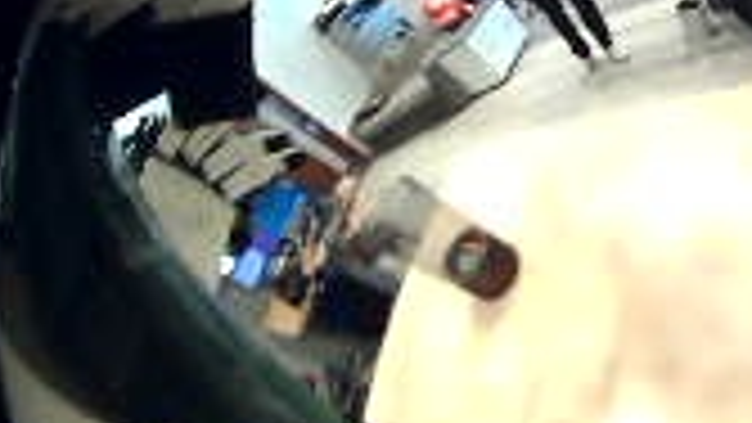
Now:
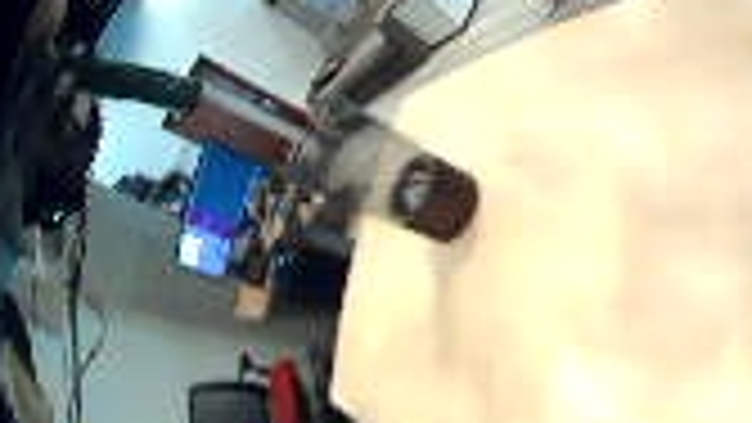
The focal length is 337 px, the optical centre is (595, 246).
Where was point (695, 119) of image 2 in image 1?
[701, 223]
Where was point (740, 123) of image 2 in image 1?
[735, 230]
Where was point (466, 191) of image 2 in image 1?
[510, 260]
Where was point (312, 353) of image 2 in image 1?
[329, 370]
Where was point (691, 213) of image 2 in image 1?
[690, 301]
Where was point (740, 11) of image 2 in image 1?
[747, 126]
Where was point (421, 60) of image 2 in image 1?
[462, 106]
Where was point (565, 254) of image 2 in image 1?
[590, 323]
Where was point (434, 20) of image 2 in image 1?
[477, 70]
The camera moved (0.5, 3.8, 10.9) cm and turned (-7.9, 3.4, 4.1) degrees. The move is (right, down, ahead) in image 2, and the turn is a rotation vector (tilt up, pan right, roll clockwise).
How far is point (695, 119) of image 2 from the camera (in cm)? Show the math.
In image 1: (701, 223)
Lens distortion: too large to triangulate
Depth ≈ 36.6 cm
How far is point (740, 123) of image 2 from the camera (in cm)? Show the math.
In image 1: (735, 230)
Lens distortion: too large to triangulate
Depth ≈ 33.8 cm
